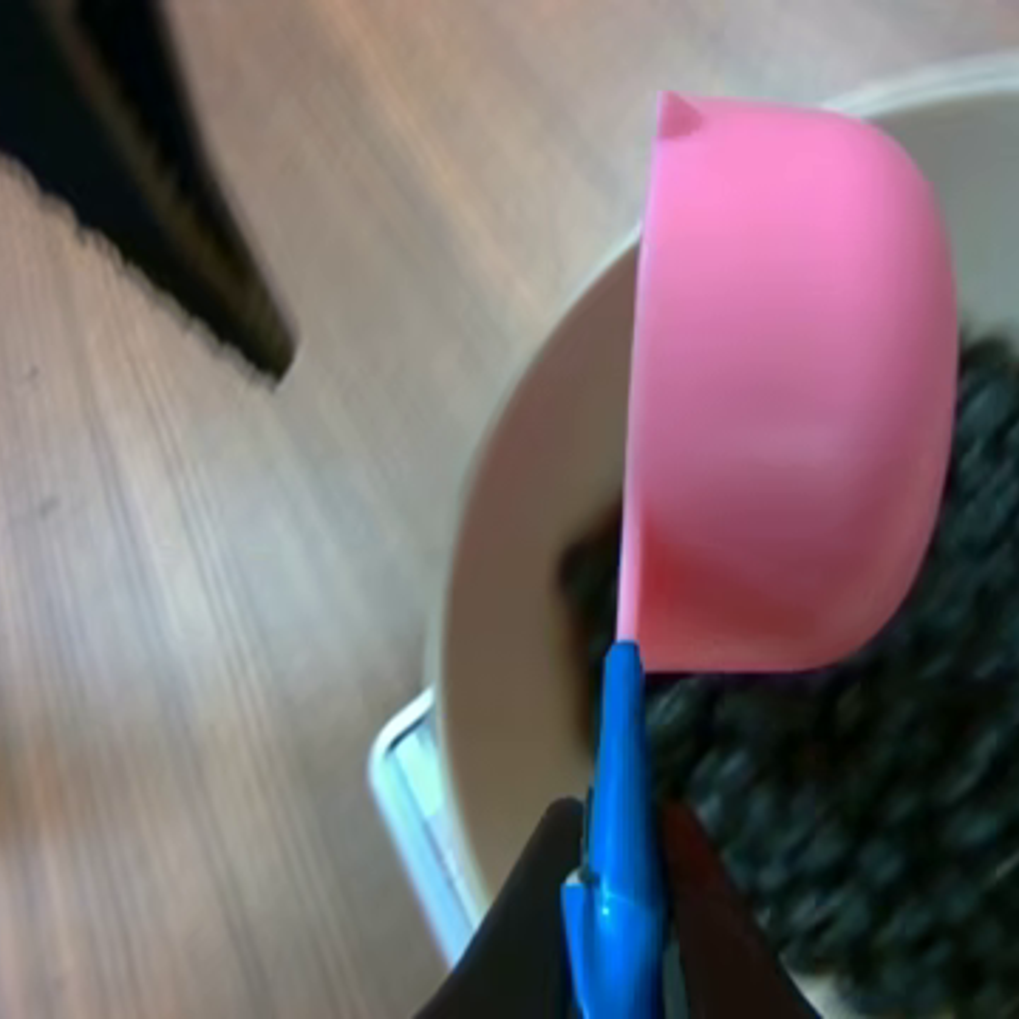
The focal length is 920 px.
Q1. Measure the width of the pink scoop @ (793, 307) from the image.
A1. 38 millimetres

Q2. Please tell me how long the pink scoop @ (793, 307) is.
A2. 69 millimetres

